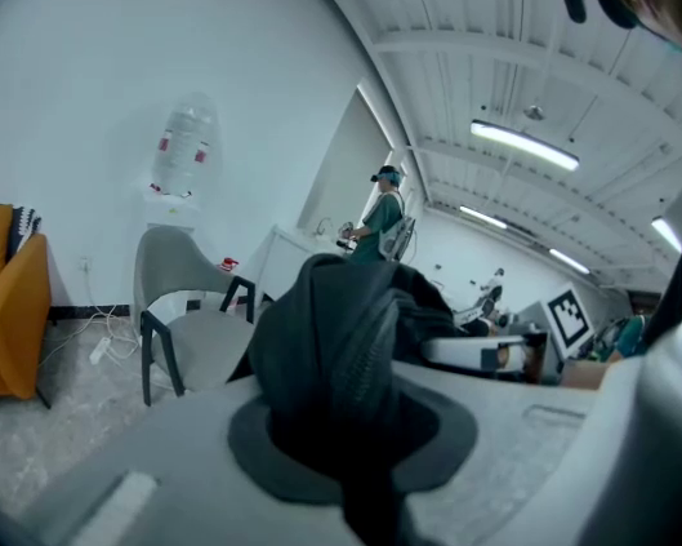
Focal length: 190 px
how far apart the spot at column 392, row 242 and the spot at column 512, row 226
Give it in centimeters.

Roughly 427.9 centimeters in a straight line.

Between the spot at column 161, row 266 and the chair located at column 188, row 334, how far is it (centimeters)? Write not visible for anything that's not in the picture.

I get 29.5 centimeters.

Find the distance between the spot at column 400, row 125 and the spot at column 161, row 331. Give it in centimeters.

Approximately 346.8 centimeters.

